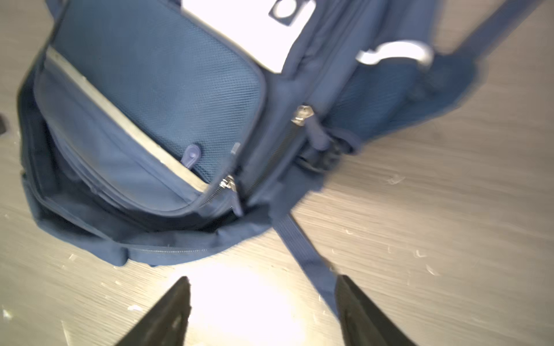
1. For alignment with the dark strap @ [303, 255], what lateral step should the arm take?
3.5 cm to the right.
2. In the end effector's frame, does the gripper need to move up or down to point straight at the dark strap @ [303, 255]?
Down.
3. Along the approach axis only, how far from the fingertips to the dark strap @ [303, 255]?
~9.0 cm.
